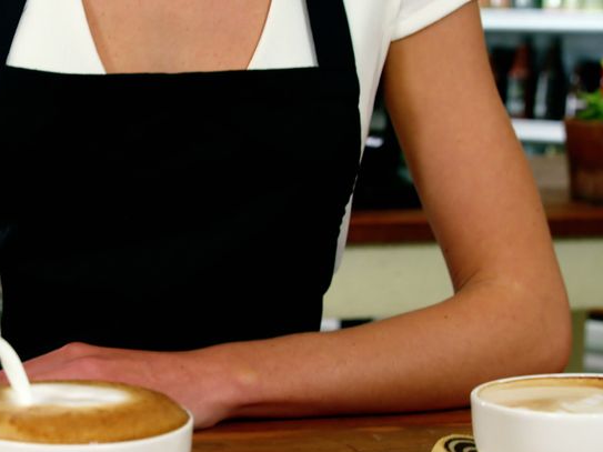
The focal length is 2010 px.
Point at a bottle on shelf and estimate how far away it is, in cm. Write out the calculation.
Pixel: (552, 86)
Endpoints: (550, 119), (556, 39)
Size in pixels = sqrt((556 - 550)^2 + (119 - 39)^2) = 80 px
Physical size: about 16.5 cm
Depth = focal length * physical size / size in pixels = 2010 * 16.5 / 80 = 414.6 cm
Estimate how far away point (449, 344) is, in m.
1.32
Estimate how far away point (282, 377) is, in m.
1.26
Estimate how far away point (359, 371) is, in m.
1.28
